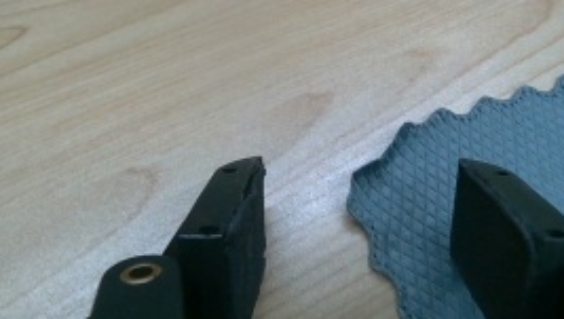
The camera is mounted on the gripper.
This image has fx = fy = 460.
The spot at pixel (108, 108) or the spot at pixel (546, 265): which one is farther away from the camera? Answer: spot at pixel (108, 108)
